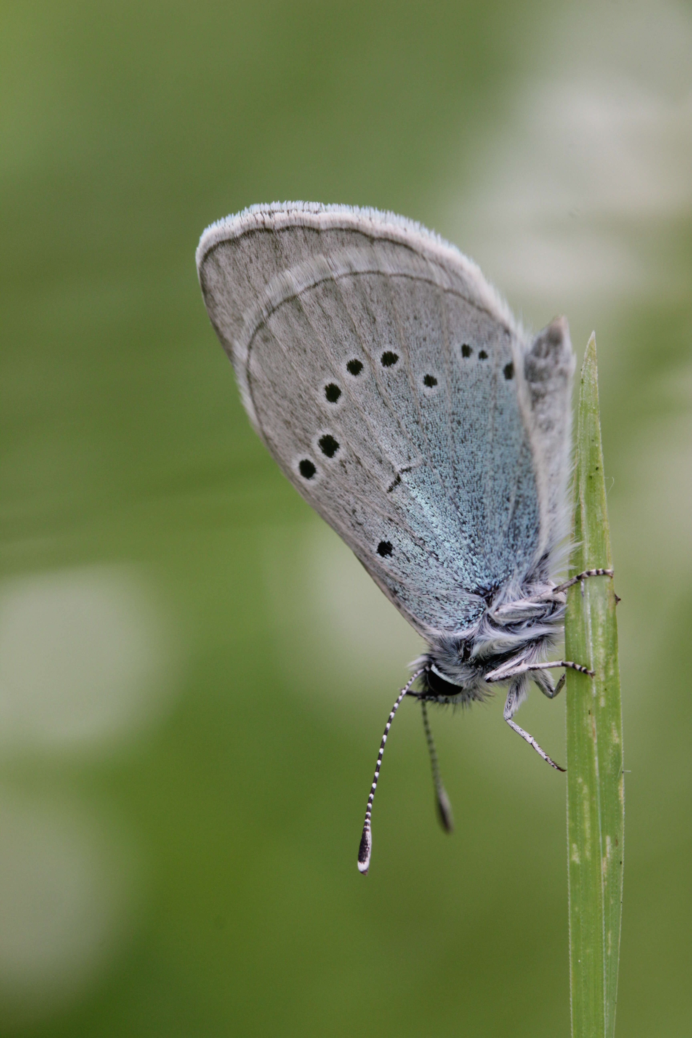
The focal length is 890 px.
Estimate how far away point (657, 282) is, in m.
0.033
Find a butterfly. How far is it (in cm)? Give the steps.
Pixel: (409, 436)
Endpoints: (295, 202), (559, 768)
Size in pixels = sqrt((559 - 295)^2 + (768 - 202)^2) = 625 px
True size: about 1.9 cm
Distance from the camera = focal length * true size / size in pixels = 890 * 1.9 / 625 = 2.7 cm
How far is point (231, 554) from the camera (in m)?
0.034
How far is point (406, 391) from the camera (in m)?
0.027
